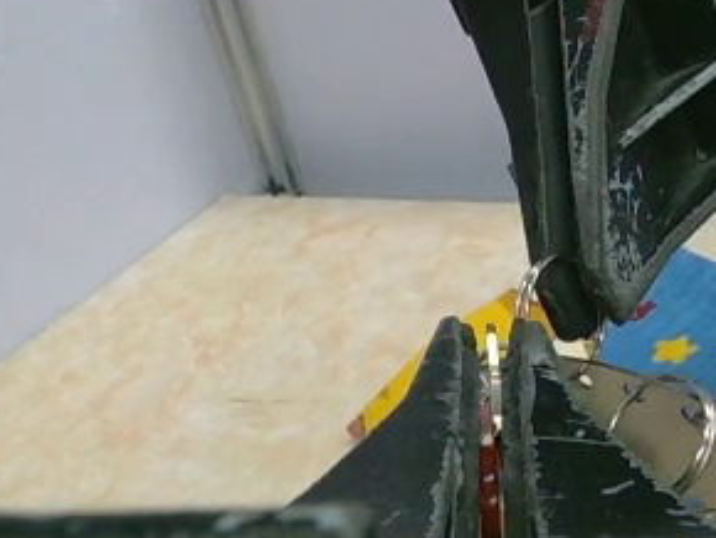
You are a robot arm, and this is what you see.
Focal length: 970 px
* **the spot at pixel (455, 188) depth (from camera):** 90.9 cm
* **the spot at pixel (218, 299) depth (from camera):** 77.7 cm
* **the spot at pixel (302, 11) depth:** 89.5 cm
